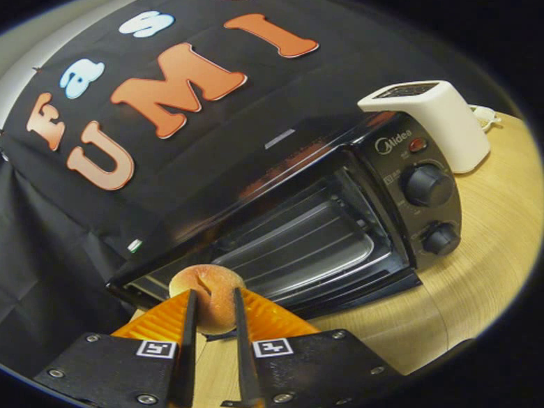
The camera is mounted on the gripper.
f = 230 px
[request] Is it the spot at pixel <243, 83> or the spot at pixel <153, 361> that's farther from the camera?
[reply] The more distant is the spot at pixel <243, 83>.
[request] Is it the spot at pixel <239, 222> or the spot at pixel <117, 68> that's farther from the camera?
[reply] The more distant is the spot at pixel <117, 68>.
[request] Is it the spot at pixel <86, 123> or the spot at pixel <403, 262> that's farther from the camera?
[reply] The more distant is the spot at pixel <86, 123>.
